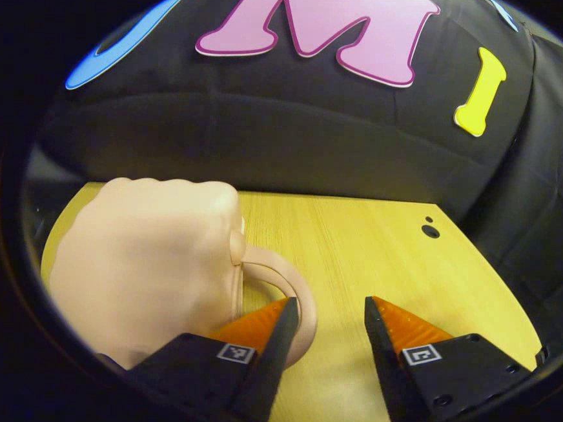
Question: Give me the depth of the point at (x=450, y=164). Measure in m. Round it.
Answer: 0.42 meters

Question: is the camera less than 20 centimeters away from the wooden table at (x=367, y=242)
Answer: nope

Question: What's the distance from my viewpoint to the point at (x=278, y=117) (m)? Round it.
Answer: 0.33 meters

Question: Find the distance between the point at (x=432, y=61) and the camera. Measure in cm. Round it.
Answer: 21 centimeters

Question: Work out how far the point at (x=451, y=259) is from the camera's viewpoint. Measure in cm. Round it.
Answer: 37 centimeters

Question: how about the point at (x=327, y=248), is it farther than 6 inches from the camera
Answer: yep

